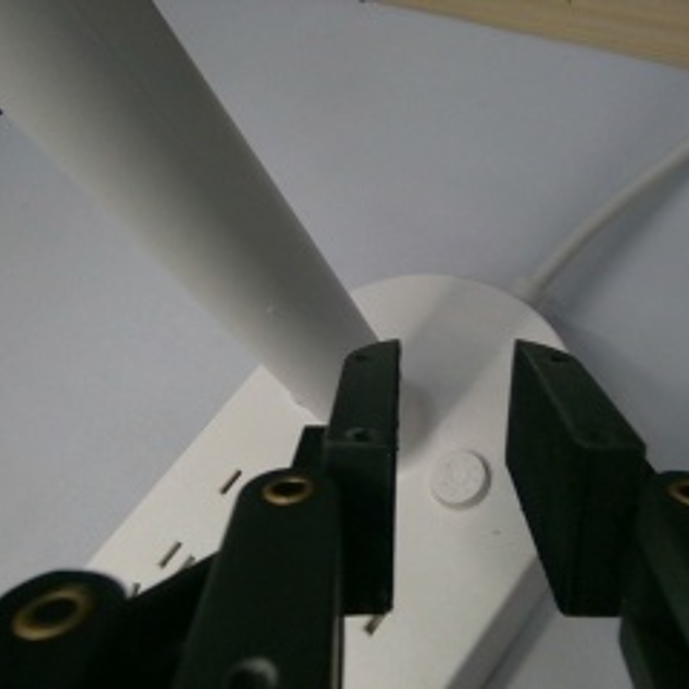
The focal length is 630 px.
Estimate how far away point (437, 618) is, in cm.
13.5
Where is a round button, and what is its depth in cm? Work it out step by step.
Pixel: (460, 477)
Edge pixels: (432, 479), (489, 479)
Size in pixels = 489 - 432 = 57 px
Real size ≈ 1.4 cm
Depth = focal length · real size / size in pixels = 630 · 1.4 / 57 = 15.5 cm
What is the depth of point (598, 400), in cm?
8.4
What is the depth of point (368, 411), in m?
0.08
